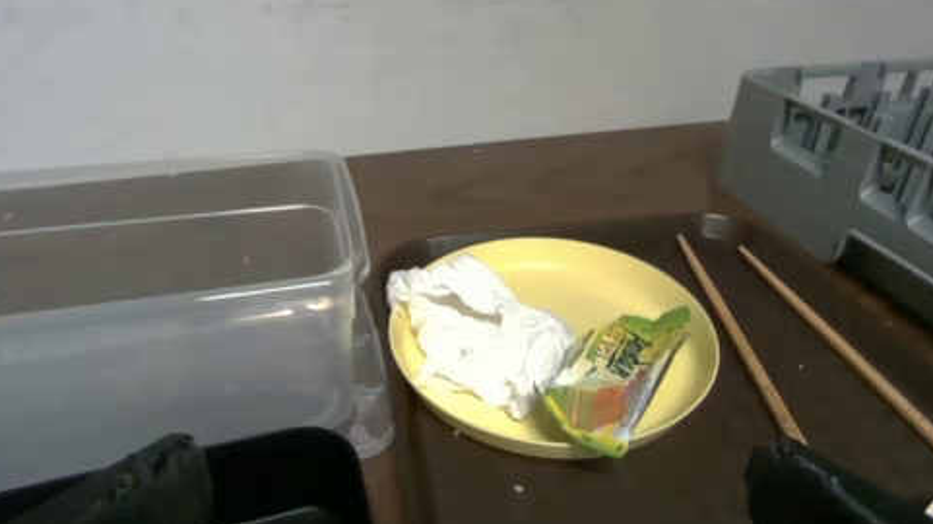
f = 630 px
Operator: right or left: which way should the chopstick at column 881, row 385 be moved, in this photo, to come into line with the gripper?
Robot: left
Operator: To get to the plate at column 575, row 278, must the chopstick at column 881, row 385 move right or left in the picture?
Robot: left
Operator: in the photo, does the chopstick at column 881, row 385 have to go down or up to get to the plate at column 575, row 278?
Robot: up
